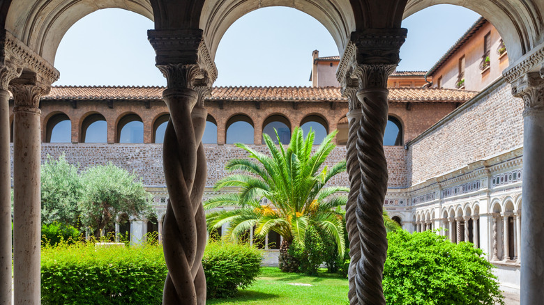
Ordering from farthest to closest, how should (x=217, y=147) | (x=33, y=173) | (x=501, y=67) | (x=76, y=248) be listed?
(x=217, y=147) > (x=501, y=67) > (x=76, y=248) > (x=33, y=173)

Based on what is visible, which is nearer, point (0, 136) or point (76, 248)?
point (0, 136)

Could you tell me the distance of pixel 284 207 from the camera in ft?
56.2

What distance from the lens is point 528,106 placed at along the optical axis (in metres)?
4.44

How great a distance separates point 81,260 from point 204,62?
239 inches

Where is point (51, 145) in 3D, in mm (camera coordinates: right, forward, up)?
(-9664, 22500, 322)

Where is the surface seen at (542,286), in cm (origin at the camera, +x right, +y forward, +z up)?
(218, 412, -108)

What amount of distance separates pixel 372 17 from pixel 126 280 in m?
7.25

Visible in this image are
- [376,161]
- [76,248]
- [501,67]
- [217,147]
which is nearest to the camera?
[376,161]

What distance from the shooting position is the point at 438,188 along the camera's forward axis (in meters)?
17.9

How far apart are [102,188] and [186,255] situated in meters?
16.3

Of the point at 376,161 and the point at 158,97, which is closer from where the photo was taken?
the point at 376,161

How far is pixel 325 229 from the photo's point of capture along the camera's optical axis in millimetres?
16625

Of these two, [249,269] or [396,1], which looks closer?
[396,1]

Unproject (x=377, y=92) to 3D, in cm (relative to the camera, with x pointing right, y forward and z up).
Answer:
(80, 388, 45)

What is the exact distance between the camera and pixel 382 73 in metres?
3.92

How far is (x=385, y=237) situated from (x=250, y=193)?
12647mm

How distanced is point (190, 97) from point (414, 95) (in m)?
20.0

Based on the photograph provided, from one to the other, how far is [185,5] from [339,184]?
19.4 m

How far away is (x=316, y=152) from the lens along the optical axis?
658 inches

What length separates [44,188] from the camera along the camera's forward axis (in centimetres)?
1898

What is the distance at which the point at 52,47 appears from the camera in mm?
5129

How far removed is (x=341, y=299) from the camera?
11.8 m
